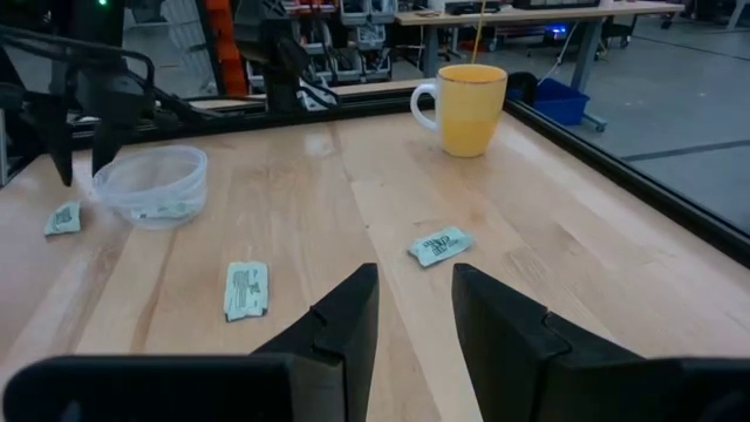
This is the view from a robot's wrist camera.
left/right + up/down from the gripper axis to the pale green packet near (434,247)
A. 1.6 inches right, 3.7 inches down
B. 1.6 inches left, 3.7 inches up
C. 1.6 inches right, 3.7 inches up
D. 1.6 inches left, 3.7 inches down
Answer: A.
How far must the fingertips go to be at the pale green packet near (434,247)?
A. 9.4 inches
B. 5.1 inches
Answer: A.
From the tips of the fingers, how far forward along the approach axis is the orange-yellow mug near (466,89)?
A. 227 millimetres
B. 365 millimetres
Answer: B.
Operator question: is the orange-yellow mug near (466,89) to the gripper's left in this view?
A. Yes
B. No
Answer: B.
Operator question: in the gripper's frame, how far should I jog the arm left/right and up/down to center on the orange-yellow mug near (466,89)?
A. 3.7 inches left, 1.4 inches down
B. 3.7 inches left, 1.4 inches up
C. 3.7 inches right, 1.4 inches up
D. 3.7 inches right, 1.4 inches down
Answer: C.
